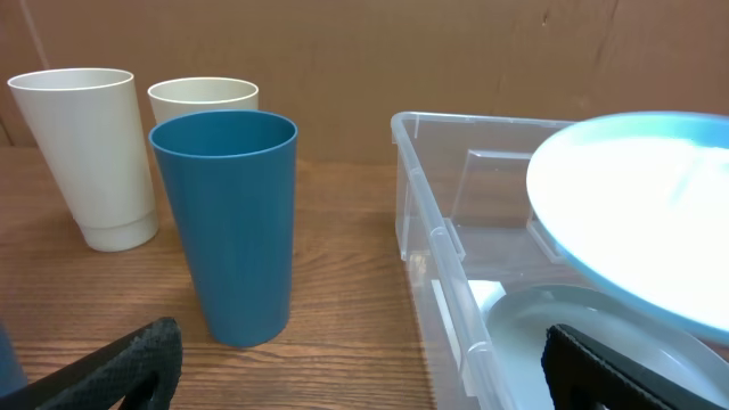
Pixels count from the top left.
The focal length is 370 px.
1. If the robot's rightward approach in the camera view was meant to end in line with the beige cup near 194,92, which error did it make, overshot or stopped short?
overshot
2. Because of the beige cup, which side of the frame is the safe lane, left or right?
right
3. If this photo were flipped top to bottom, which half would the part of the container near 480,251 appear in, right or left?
right
